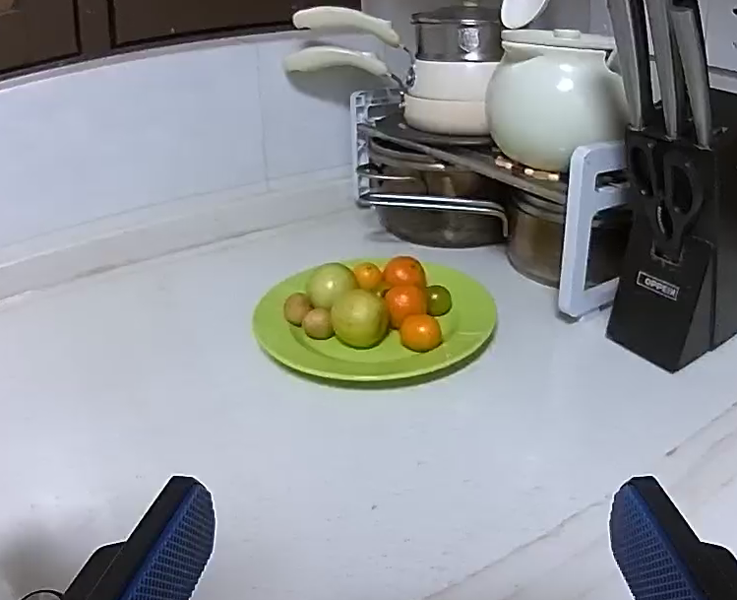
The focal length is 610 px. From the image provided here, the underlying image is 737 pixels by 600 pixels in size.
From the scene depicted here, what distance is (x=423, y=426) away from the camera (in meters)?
0.437

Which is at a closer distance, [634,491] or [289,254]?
[634,491]

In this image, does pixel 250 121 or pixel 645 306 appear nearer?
pixel 645 306

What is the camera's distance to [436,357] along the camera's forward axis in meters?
0.492

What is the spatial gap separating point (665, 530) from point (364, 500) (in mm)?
301

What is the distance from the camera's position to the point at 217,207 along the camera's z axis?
0.764 meters

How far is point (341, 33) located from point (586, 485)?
0.643m

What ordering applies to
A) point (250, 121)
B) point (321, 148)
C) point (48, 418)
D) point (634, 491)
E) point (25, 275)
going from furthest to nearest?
point (321, 148), point (250, 121), point (25, 275), point (48, 418), point (634, 491)

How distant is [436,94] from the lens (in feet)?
2.184

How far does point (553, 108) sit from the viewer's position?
0.502 m

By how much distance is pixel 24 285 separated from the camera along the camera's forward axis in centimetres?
66.8

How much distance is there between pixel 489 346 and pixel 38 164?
1.818ft

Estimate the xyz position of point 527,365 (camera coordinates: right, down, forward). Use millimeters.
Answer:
(135, 55, 501)

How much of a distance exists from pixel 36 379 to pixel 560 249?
0.533 meters

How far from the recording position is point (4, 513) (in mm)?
357

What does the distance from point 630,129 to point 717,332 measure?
8.04 inches

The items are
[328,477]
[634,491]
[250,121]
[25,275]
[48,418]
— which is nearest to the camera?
[634,491]

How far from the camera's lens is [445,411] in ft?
1.482

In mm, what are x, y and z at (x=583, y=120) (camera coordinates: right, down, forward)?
(188, -159, 495)

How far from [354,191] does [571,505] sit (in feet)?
1.928

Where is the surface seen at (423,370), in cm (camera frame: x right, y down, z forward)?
(4.3, 5.5, 46.7)

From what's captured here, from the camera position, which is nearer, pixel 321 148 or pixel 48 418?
pixel 48 418

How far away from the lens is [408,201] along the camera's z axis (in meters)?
0.678
